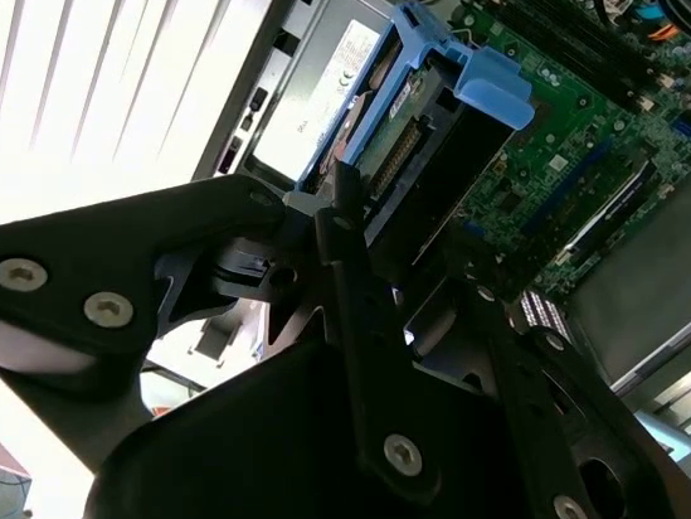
distance the point at (69, 87) and the point at (642, 397)
Report lengths in centimetres. Leave out the unit. 55.1
distance the point at (657, 418) and the point at (666, 399)
Report lengths in centimetres. Leave out the unit. 2.5
distance the point at (214, 231) and the point at (668, 205)
Report lengths in centimetres. Leave out the unit. 46.3
How far off is the point at (668, 205) from whoever took this picture (centimetres)? Leave out the unit. 43.6
